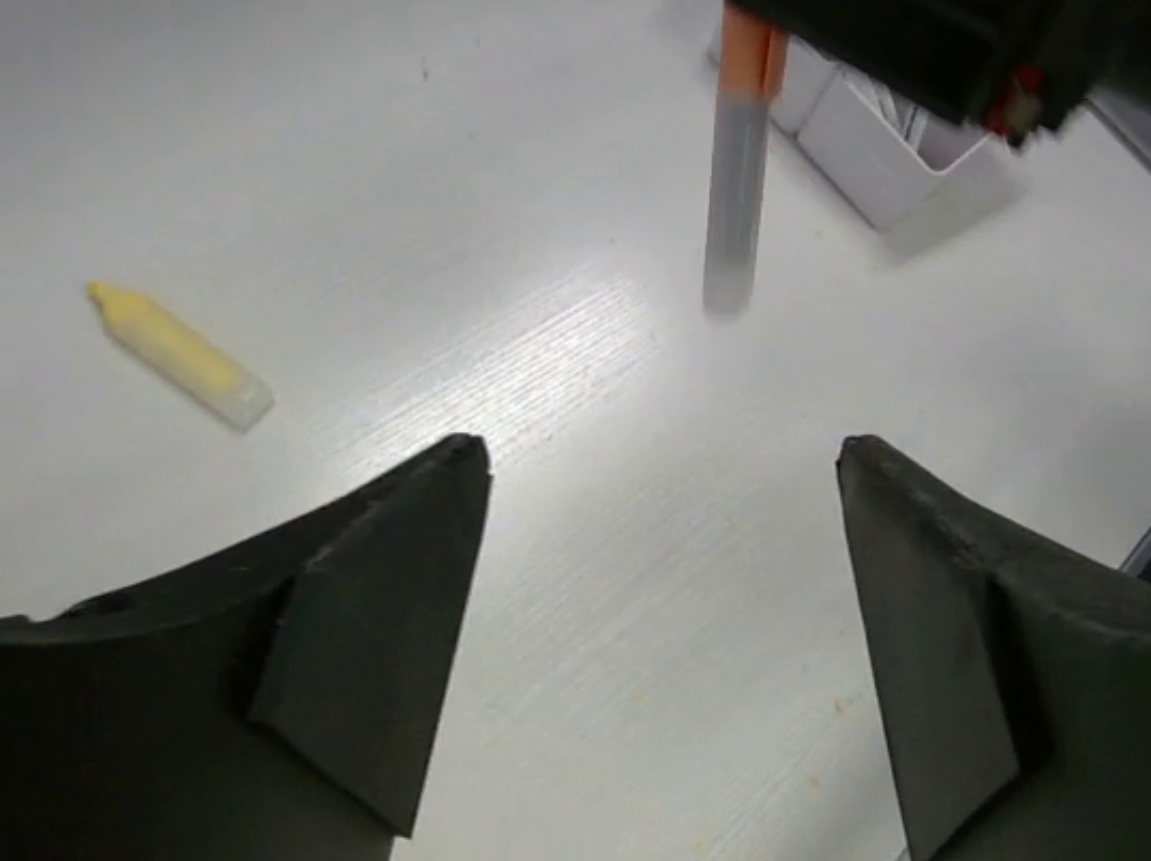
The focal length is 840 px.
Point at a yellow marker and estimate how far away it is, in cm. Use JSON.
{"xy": [140, 324], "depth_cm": 39.1}
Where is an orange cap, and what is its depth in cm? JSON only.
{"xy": [751, 46], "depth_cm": 24.9}
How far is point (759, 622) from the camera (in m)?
0.434
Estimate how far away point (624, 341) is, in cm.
47.7
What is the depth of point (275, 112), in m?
0.471
